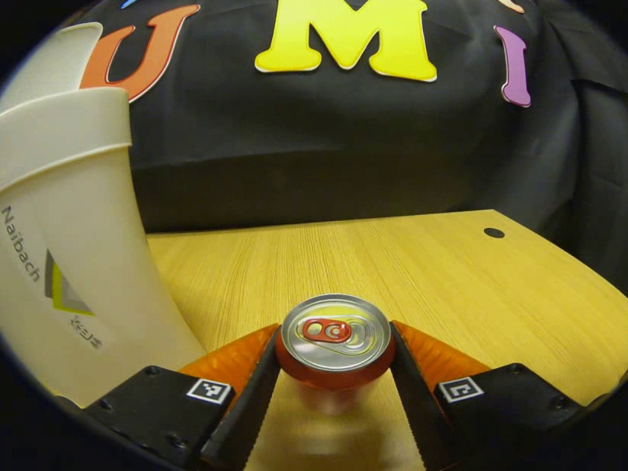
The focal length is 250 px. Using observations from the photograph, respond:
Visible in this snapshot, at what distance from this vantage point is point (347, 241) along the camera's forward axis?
1.565ft

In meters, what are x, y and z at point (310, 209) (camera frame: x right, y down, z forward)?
(-0.008, -0.062, 0.518)

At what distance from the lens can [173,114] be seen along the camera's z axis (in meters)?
0.346

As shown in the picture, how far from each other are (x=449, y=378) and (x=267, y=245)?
0.434m

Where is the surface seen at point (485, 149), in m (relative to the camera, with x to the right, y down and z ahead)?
(0.412, -0.237, 0.449)

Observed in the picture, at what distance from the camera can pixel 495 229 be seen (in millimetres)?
479

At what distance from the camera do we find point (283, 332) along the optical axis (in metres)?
0.118

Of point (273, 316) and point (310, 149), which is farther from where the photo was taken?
point (310, 149)

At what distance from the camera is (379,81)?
0.353m

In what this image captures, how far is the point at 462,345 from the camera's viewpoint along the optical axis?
0.224 m

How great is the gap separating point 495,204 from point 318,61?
61.8cm

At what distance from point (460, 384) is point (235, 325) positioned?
290 millimetres

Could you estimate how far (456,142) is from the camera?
0.434 meters

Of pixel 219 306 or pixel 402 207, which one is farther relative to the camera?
pixel 402 207

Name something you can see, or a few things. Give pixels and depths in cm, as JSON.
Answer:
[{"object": "pale wooden desktop", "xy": [464, 267], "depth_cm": 36.4}, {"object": "red aluminium pop can", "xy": [335, 340], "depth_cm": 11.1}]

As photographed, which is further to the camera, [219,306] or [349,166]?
[349,166]

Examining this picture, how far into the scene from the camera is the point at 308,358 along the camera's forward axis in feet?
0.340

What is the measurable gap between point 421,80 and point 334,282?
1.519 ft
